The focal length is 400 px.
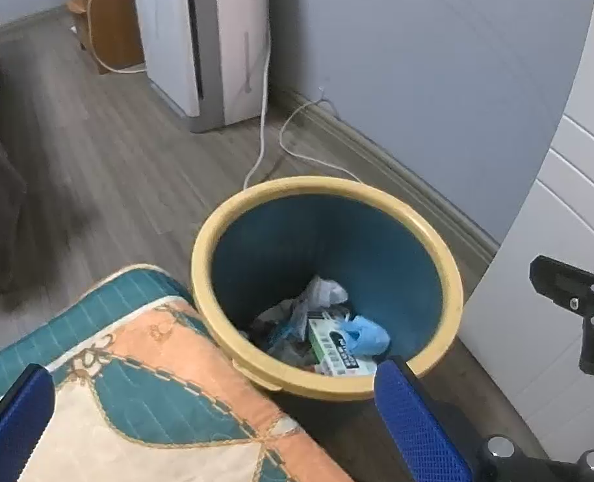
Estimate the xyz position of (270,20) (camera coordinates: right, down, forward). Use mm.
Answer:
(-47, -602, 977)

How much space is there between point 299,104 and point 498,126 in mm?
577

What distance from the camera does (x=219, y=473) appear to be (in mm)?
254

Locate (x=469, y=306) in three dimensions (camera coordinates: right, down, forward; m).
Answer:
(0.276, 0.099, 0.587)

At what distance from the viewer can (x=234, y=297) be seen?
46.8 cm

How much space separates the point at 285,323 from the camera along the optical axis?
51.6 cm

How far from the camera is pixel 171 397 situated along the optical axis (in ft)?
0.958

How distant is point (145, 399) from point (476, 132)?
65.6cm

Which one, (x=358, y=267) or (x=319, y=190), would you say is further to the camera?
(x=358, y=267)

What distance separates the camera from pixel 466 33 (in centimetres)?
56.7

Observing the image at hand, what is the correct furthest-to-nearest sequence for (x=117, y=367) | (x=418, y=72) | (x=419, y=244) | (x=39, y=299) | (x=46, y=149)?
1. (x=46, y=149)
2. (x=418, y=72)
3. (x=39, y=299)
4. (x=419, y=244)
5. (x=117, y=367)

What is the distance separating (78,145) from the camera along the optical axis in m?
0.958

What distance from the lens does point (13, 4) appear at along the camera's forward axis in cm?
199.3

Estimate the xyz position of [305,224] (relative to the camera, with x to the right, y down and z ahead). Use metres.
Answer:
(0.010, -0.020, 0.480)

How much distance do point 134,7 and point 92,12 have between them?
157 millimetres

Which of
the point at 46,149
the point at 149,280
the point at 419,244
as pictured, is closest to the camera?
the point at 149,280

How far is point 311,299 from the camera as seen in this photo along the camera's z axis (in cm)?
52.6

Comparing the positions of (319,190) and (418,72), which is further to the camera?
(418,72)

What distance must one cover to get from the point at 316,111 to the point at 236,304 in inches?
26.26

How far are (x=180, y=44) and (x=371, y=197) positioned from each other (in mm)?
680

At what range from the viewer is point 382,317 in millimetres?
508

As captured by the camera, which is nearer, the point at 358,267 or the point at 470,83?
the point at 358,267

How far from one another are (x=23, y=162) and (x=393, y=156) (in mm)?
954
